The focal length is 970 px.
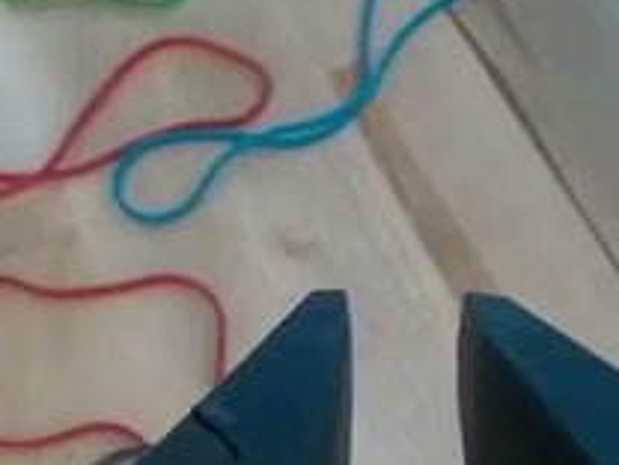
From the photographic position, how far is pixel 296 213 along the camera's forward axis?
0.922ft

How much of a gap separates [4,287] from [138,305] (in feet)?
0.131

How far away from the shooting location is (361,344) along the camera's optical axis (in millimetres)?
264

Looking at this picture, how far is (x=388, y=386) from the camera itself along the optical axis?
25.8 cm

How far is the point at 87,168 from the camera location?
11.51 inches

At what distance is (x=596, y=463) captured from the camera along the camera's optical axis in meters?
0.070

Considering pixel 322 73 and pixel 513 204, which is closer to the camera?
pixel 513 204

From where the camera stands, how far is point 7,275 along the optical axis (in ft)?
0.919

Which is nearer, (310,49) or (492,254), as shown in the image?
(492,254)

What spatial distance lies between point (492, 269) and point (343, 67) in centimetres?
7.9

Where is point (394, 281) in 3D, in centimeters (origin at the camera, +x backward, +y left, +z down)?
(-27.0, -2.3, 1.3)

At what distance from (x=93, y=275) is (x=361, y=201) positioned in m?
0.079

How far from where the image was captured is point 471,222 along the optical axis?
0.276 m

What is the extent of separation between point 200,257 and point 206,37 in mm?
76

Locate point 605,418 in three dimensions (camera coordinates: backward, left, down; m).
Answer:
(-0.076, -0.023, 0.014)

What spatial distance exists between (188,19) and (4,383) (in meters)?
0.126

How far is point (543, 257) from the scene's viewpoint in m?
0.269

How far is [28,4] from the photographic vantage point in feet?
1.049

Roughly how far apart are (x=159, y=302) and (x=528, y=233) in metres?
0.105

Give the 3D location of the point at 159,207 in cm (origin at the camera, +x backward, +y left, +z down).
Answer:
(-28.5, 4.4, -0.8)
